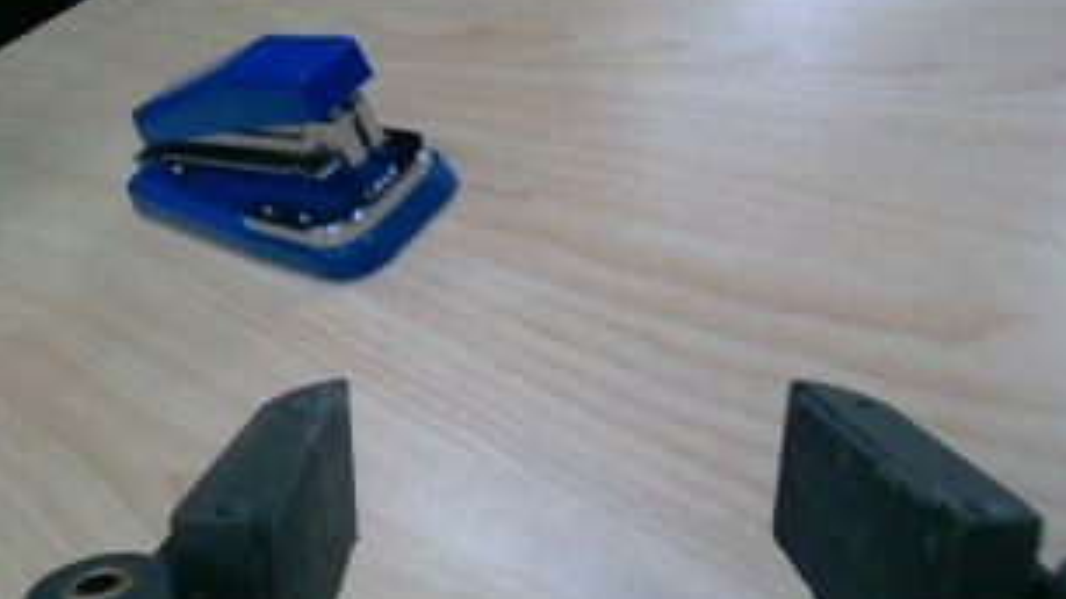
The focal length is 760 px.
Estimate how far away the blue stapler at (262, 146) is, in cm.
22.9
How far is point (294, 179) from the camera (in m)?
0.25
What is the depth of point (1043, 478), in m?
0.14
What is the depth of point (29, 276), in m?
0.28
